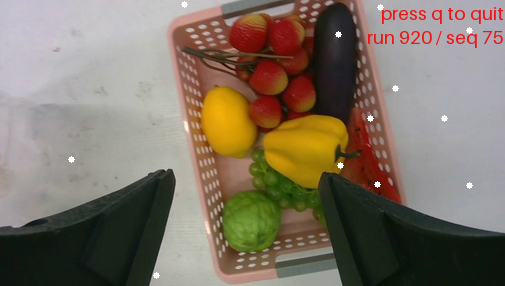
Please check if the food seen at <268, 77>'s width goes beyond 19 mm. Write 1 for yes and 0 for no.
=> 1
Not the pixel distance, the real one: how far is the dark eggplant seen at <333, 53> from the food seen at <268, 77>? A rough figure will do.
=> About 76 mm.
